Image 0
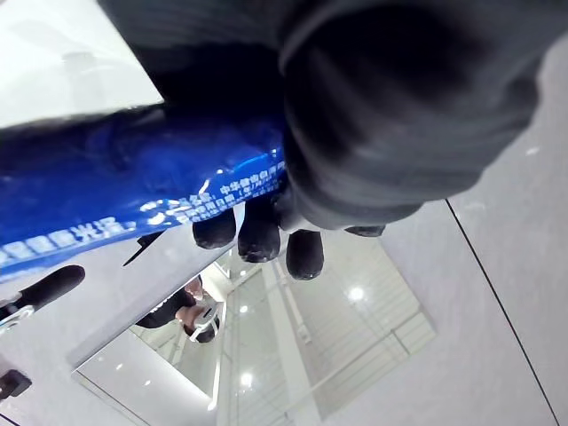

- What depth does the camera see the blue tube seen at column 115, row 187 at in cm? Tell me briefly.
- Looks like 7.6 cm.
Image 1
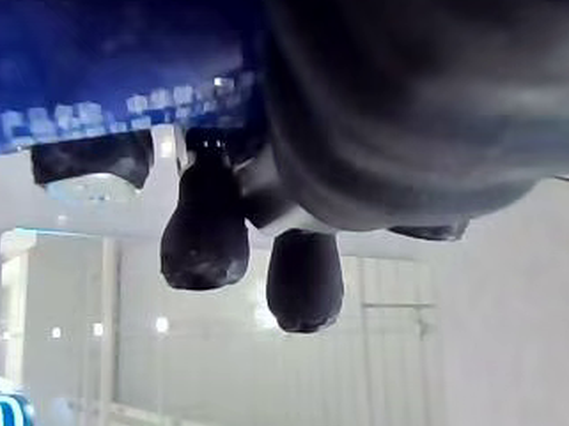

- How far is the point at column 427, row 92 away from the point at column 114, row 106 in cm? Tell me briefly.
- roughly 4.4 cm
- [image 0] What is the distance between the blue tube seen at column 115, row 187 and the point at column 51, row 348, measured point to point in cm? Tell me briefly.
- About 67.8 cm, straight-line.
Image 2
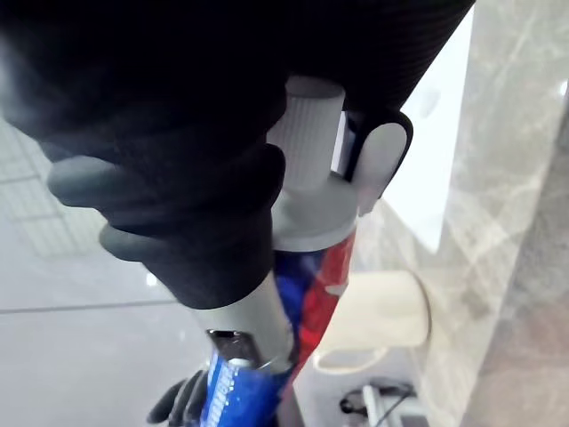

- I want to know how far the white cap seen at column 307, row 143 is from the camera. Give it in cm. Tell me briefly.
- Around 8.1 cm.
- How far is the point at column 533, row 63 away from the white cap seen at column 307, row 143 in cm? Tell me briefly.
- Somewhere around 12.3 cm.
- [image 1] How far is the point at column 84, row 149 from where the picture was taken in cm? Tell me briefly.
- It's roughly 13.8 cm from the lens.
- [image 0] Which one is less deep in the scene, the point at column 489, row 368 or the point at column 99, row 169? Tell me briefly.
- Should be the point at column 99, row 169.
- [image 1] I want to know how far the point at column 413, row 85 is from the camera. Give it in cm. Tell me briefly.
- 6.3 cm or so.
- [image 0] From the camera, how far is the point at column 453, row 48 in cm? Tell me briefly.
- 4.4 cm or so.
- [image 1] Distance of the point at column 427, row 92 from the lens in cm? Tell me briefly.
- 6.3 cm from the camera.
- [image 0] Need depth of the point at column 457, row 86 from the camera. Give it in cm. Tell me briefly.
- Around 4.8 cm.
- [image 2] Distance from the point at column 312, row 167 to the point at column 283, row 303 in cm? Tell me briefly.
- I get 5.2 cm.
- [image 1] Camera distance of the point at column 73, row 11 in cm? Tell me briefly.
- Somewhere near 7.1 cm.
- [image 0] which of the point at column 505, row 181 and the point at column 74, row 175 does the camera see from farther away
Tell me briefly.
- The point at column 505, row 181, by depth.
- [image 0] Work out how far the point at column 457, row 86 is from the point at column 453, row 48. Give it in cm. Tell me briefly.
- Somewhere around 0.6 cm.
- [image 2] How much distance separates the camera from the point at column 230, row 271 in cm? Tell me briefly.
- Close to 6.9 cm.
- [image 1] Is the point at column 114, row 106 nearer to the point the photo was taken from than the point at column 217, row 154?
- Yes
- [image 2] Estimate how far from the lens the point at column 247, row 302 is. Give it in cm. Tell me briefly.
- Approximately 7.6 cm.
